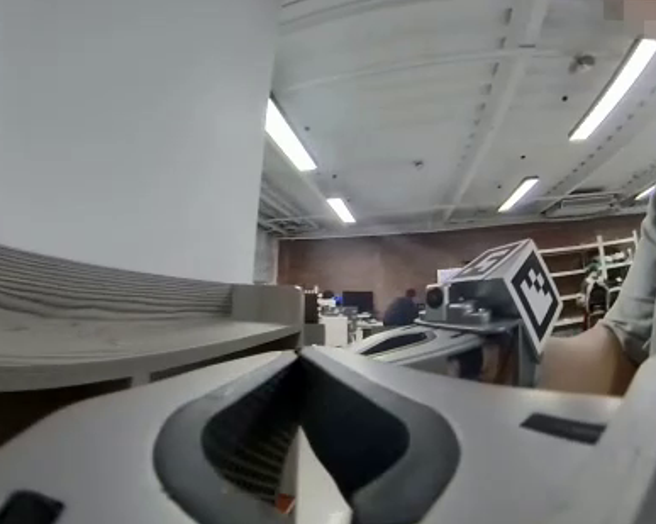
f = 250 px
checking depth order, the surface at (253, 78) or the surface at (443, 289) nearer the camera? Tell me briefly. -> the surface at (443, 289)
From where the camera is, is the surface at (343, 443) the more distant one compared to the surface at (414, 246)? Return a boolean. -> False
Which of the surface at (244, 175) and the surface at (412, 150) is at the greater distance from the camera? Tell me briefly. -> That would be the surface at (412, 150).
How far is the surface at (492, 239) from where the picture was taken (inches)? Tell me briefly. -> Around 179.9in.
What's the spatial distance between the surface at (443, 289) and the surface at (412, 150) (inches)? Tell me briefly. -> Roughly 114.1in in a straight line.
